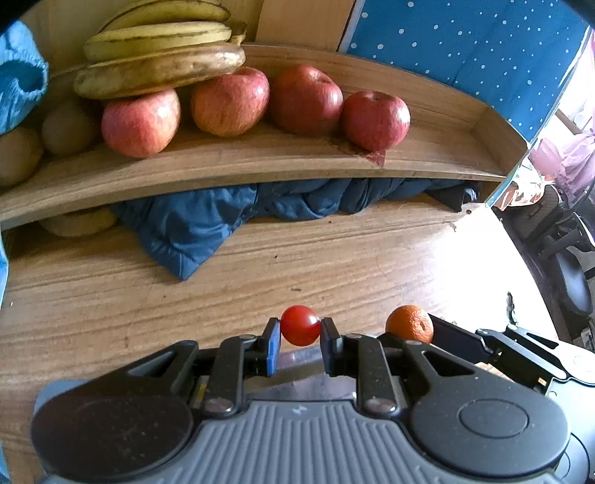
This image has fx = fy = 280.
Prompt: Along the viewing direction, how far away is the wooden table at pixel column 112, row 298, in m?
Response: 0.187 m

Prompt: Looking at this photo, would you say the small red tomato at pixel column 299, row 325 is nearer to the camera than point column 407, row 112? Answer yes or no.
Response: yes

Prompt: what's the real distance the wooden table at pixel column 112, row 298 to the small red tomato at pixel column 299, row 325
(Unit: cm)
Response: 16.3 cm

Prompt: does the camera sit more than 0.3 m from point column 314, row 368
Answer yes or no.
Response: no

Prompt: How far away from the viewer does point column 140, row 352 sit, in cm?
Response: 17.4 cm

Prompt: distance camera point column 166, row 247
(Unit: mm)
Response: 209 mm

